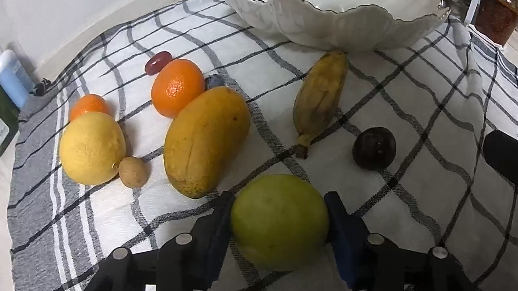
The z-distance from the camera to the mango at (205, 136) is 5 inches.
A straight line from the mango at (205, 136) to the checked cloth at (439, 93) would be 9 inches long.
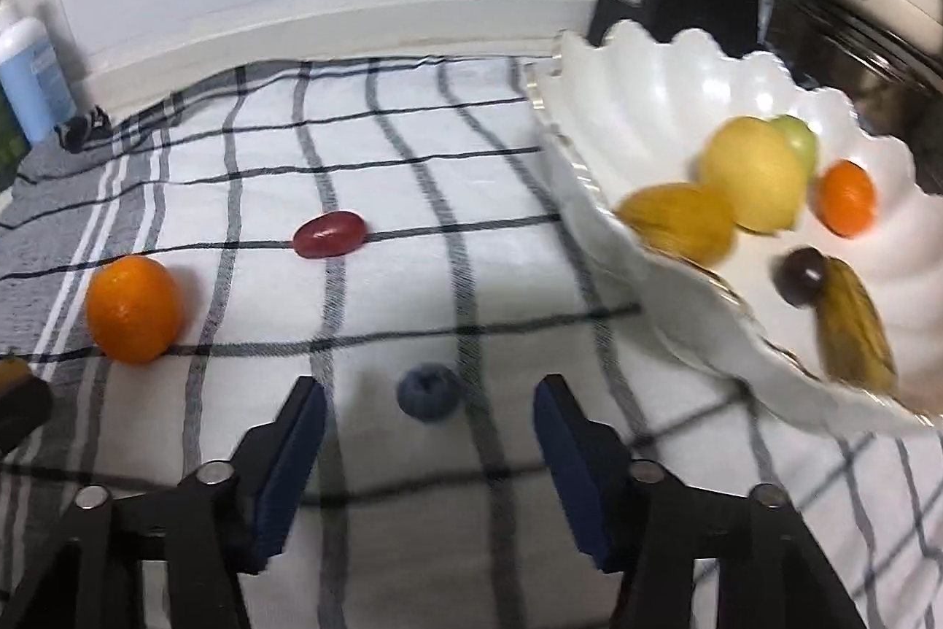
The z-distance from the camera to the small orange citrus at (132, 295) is 6 inches.
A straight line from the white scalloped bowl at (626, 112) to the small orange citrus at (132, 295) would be 11 inches long.
